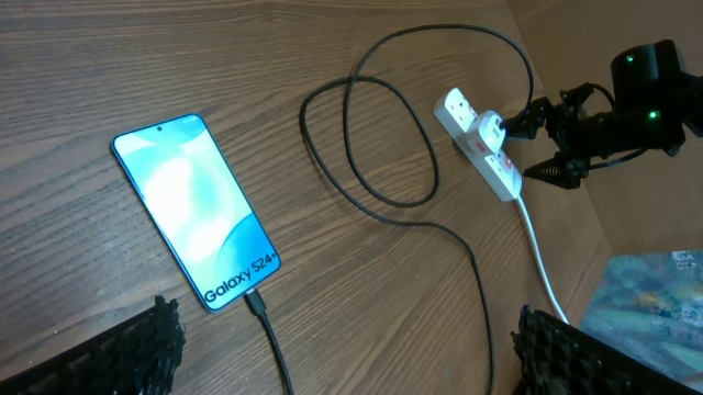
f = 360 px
<question>Where's the phone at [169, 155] relative to the claw, left or right?</question>
<answer>left</answer>
<question>Along the approach direction, how far must the gripper still advance to reach the phone in mm? Just the number.</question>
<answer>204</answer>
